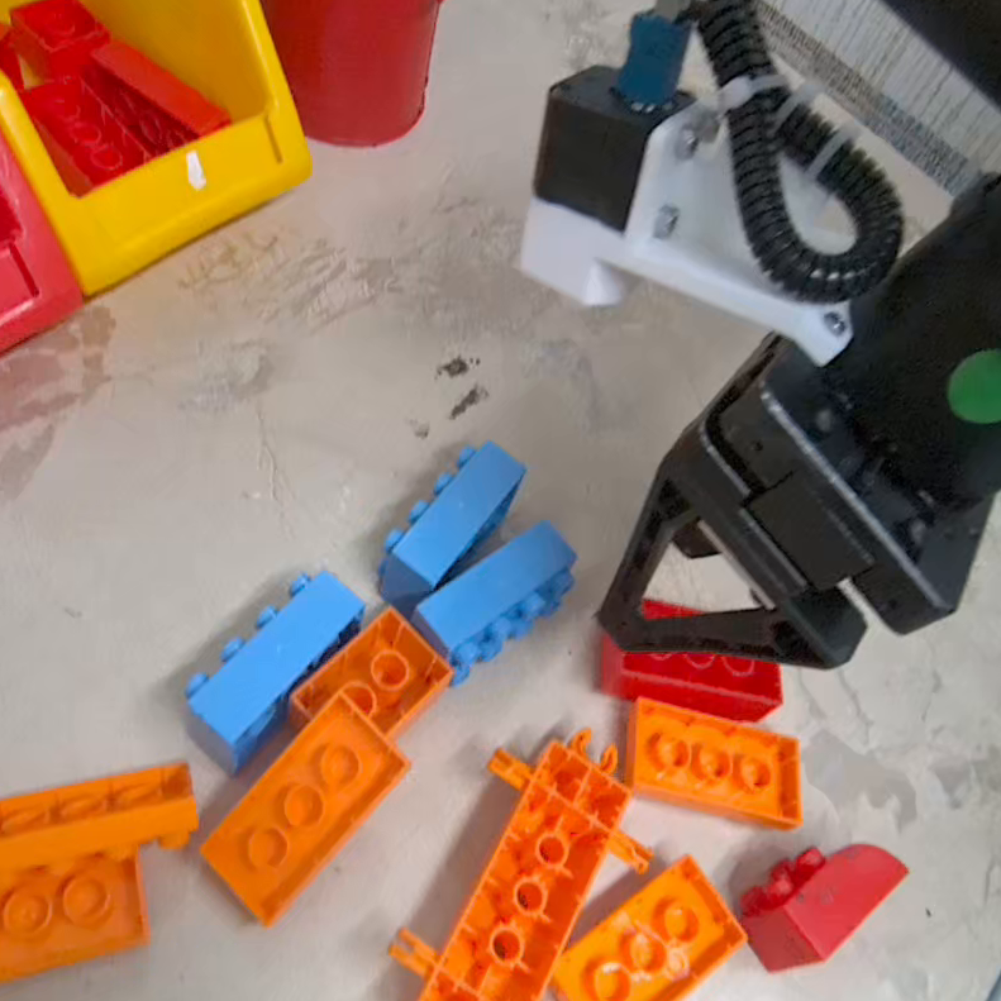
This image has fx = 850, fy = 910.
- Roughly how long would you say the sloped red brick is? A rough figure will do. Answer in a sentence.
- Lengthwise, the sloped red brick comes in at around 5 centimeters.
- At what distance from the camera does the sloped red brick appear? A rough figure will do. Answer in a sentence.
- Along the camera's viewing axis, the sloped red brick is 27 centimeters out.
